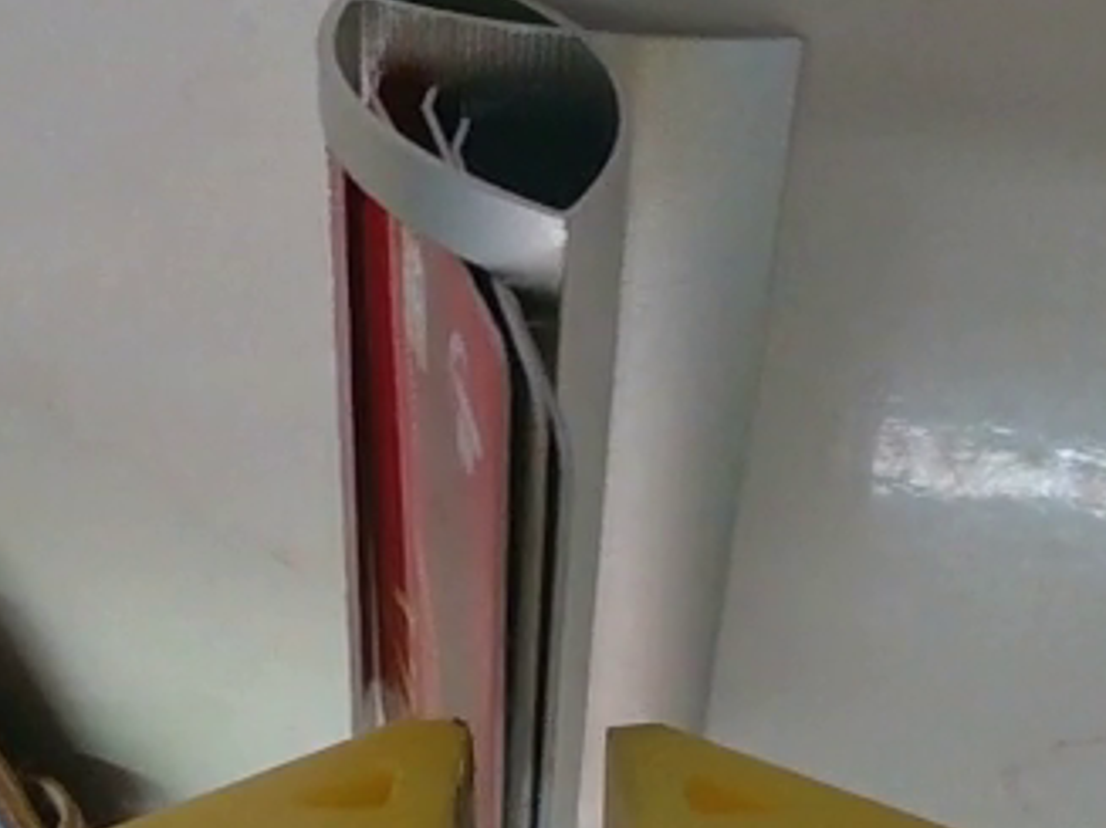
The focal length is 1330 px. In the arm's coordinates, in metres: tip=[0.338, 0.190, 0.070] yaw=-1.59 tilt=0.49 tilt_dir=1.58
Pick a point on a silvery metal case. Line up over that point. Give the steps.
Silvery metal case: at (651, 326)
Going straight down, the gripper lands at: (793, 411)
Error right in the image ≈ -0.014 m
Error up in the image ≈ 0.009 m
Image right, in the arm's axes = (cos(yaw), sin(yaw)) = (cos(-1.59), sin(-1.59)) = (-0.019, -1.000)
Image up, in the arm's axes = (-sin(yaw), cos(yaw)) = (1.000, -0.019)
Move = error right × image right + error up × image up = -0.014 × (-0.019, -1.000) + 0.009 × (1.000, -0.019) = (0.009, 0.014) m
Target = tip + move = (0.338, 0.190) + (0.009, 0.014) = (0.347, 0.204) m
Distance to move = √(0.009² + 0.014²) = 0.017 m
Lined up to begin with (within 0.02 m)? 0.017 < 0.02, so yes
